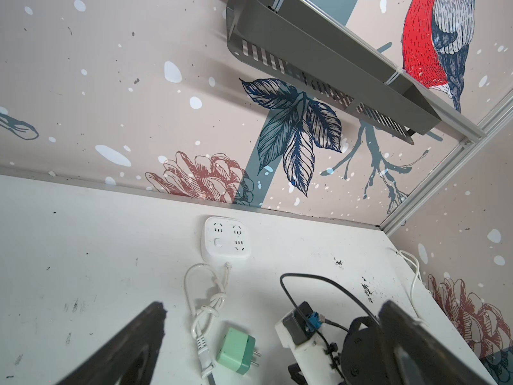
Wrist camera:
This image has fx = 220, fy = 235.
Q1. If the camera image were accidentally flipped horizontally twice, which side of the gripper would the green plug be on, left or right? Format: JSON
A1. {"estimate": "left"}

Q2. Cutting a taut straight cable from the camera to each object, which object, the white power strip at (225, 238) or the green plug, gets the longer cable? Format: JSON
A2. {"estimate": "the white power strip"}

